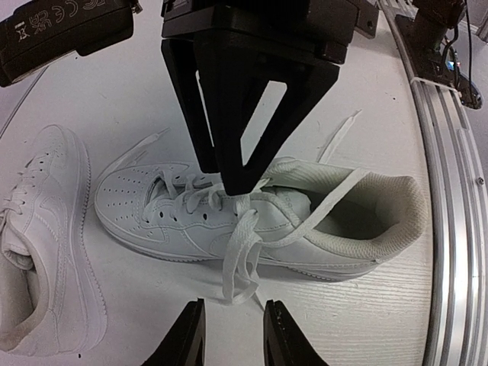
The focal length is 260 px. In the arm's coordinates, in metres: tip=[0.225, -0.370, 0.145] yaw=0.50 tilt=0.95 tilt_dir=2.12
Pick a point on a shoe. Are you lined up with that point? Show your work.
Shoe: pixel (156, 217)
Going straight down, the gripper lands at: (249, 308)
Gap right in the image: about -0.067 m
Gap up in the image: about 0.065 m
Image right, in the arm's axes = (cos(yaw), sin(yaw)) = (cos(0.50), sin(0.50)) = (0.878, 0.479)
Image up, in the arm's axes = (-sin(yaw), cos(yaw)) = (-0.479, 0.878)
Move = gap right * image right + gap up * image up = -0.067 * (0.878, 0.479) + 0.065 * (-0.479, 0.878) = (-0.090, 0.025) m
Target = tip + move = (0.225, -0.370) + (-0.090, 0.025) = (0.135, -0.345) m
Length of the move = sqrt((-0.090)^2 + 0.025^2) = 0.093 m
Lined up (within 0.02 m)? 0.093 >= 0.02, so no
